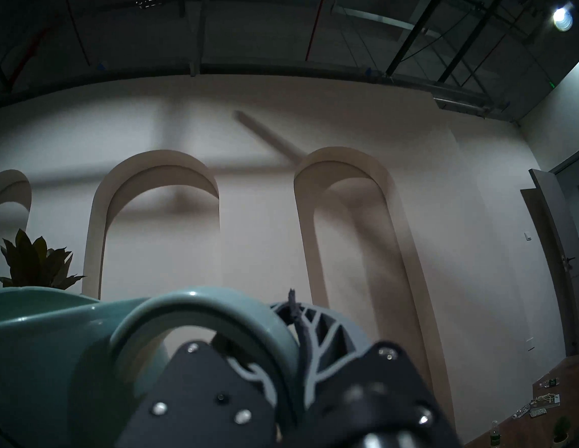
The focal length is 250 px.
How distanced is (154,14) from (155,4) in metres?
2.786

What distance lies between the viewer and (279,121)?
191.3cm

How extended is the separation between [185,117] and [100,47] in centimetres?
246.2

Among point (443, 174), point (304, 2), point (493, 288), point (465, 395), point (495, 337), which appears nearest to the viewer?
point (465, 395)

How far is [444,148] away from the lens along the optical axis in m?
2.162

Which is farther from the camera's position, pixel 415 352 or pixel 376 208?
pixel 376 208

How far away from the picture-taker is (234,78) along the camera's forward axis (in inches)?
80.11

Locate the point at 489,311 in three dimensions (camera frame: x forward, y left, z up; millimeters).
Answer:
(1567, -1457, -628)

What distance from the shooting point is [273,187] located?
165.5cm

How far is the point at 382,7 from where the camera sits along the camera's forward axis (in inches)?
127.64

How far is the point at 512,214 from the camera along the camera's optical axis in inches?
90.82

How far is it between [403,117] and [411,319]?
1.791 metres

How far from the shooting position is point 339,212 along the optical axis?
1.899 m

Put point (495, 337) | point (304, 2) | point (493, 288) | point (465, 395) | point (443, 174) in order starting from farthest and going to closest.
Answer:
point (304, 2)
point (443, 174)
point (493, 288)
point (495, 337)
point (465, 395)

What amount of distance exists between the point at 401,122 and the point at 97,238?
258.3cm

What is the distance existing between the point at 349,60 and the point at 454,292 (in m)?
3.680

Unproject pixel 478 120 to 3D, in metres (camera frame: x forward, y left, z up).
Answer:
(2.894, -2.496, 1.376)

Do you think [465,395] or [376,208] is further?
[376,208]

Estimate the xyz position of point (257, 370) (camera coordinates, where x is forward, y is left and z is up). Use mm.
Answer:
(73, 10, -46)

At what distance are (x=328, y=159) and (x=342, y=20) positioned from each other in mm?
2844

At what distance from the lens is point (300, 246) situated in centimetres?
151.9

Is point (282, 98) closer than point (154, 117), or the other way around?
point (154, 117)

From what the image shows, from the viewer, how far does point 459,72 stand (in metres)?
3.291
